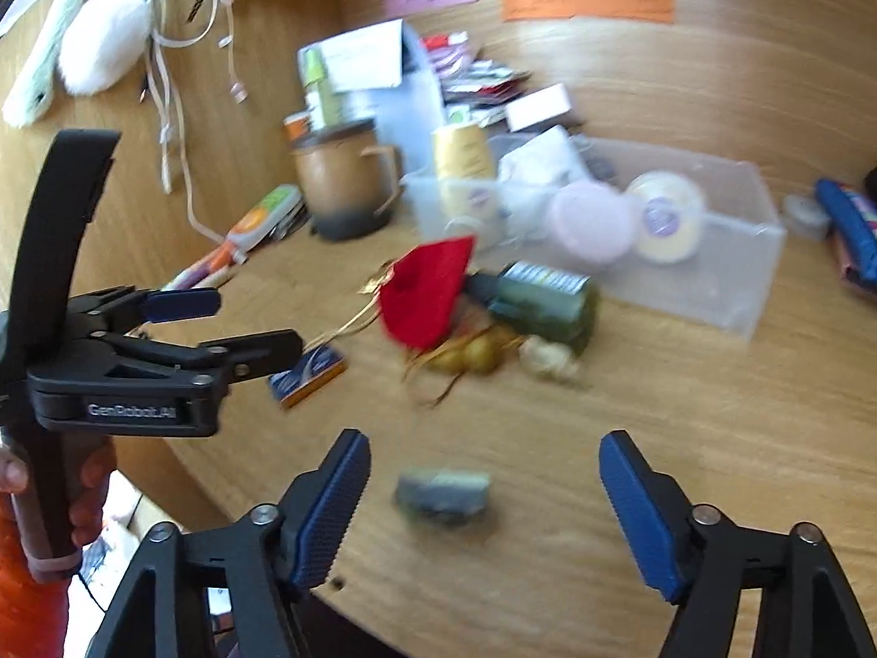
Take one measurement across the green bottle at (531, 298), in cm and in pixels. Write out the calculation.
Actual size ≈ 3.9 cm
Opposite edges: (519, 332), (544, 265)
Size in the image = √((544 - 519)² + (332 - 265)²) = 72 px
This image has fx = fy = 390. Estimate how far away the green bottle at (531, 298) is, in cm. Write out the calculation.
Distance from the camera = focal length × actual size / size in the image = 390 × 3.9 / 72 = 21.1 cm
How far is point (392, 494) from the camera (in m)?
0.156
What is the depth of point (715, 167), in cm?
27.1
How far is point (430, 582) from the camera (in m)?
0.125
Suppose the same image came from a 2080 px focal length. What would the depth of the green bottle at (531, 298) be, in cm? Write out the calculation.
Distance from the camera = focal length × actual size / size in the image = 2080 × 3.9 / 72 = 112.7 cm
